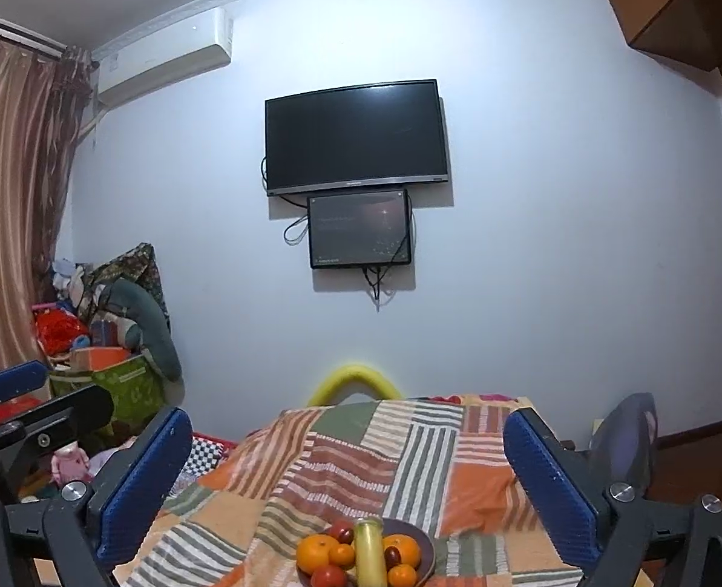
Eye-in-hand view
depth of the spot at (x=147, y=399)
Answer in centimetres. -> 151.8 cm
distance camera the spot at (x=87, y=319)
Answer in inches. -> 57.0 in
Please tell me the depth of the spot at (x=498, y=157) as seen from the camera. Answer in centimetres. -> 138.6 cm
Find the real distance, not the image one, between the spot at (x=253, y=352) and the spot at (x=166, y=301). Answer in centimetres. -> 52.7 cm
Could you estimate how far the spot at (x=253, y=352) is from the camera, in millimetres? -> 1618 mm
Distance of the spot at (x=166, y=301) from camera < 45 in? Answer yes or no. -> no
